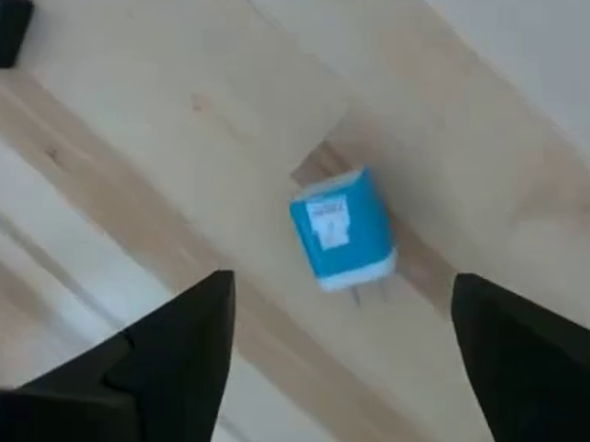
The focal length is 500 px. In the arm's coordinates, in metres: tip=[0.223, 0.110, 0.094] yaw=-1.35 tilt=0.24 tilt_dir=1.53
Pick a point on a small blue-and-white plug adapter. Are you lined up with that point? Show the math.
Small blue-and-white plug adapter: at (340, 229)
Spot straight below the gripper: (381, 193)
Error right in the image ≈ -0.013 m
Error up in the image ≈ -0.011 m
Image right, in the arm's axes = (cos(yaw), sin(yaw)) = (cos(-1.35), sin(-1.35)) = (0.219, -0.976)
Image up, in the arm's axes = (-sin(yaw), cos(yaw)) = (0.976, 0.219)
Move = error right × image right + error up × image up = -0.013 × (0.219, -0.976) + (-0.011) × (0.976, 0.219) = (-0.014, 0.010) m
Goal = tip + move = (0.223, 0.110) + (-0.014, 0.010) = (0.209, 0.120) m
Distance to move = √((-0.014)² + 0.010²) = 0.017 m
Lined up (within 0.02 m)? 0.017 < 0.02, so yes
